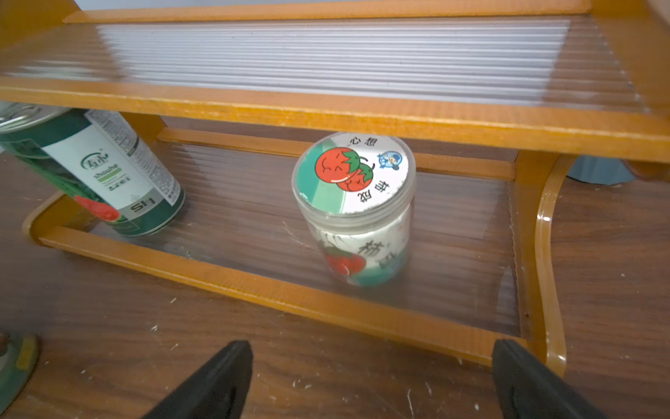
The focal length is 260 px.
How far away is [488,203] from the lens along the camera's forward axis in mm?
254

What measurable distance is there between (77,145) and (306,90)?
19.8 centimetres

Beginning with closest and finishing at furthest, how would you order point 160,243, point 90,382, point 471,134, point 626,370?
point 471,134
point 626,370
point 90,382
point 160,243

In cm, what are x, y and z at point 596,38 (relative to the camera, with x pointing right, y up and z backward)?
(15.0, 9.2, -13.3)

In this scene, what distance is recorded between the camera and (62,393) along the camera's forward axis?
0.746 ft

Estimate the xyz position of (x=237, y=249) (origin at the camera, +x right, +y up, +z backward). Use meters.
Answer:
(-0.097, -0.038, -0.277)

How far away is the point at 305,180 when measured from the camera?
0.560 feet

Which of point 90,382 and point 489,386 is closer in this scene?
point 489,386

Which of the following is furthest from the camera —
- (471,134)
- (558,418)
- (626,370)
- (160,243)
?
(160,243)

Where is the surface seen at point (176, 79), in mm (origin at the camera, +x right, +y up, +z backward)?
(-101, 79, -179)

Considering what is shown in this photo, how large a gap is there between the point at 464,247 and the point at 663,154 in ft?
0.522

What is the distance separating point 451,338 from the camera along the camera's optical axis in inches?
6.83

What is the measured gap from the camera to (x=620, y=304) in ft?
0.598

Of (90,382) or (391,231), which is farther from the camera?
(90,382)

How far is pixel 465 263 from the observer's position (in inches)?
8.77

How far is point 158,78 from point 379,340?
23.4 centimetres

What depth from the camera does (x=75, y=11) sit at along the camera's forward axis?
299mm

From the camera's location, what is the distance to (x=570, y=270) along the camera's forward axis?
0.204m

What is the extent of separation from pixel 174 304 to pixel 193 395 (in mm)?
210

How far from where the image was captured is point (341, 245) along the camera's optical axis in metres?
0.177

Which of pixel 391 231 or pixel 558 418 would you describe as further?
pixel 391 231

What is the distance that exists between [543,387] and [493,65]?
0.458 feet

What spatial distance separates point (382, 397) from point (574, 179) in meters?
0.284
